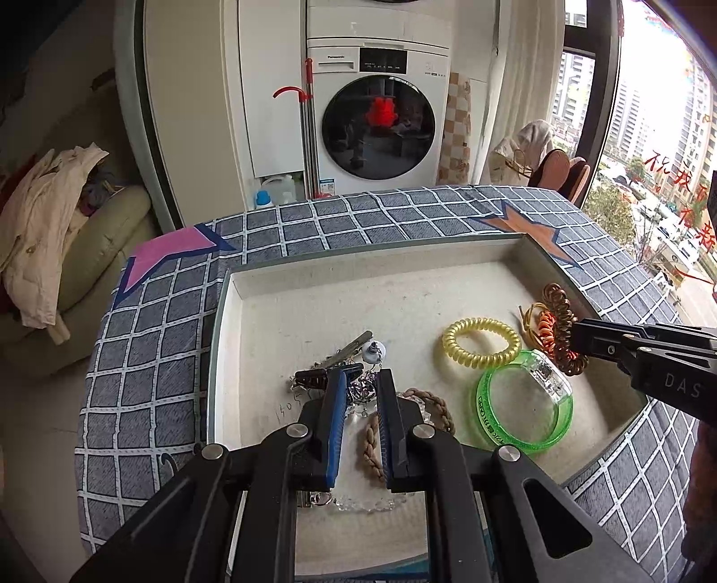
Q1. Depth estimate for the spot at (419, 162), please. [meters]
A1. Around 1.150 meters.

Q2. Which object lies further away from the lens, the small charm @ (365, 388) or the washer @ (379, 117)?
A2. Looks like the washer.

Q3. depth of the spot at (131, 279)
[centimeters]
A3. Around 25.0 centimeters.

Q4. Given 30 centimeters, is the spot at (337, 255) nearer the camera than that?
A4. Yes.

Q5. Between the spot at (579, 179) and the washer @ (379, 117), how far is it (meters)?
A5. Approximately 0.822 meters.

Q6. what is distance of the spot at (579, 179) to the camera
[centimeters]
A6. 67.6 centimeters or so.

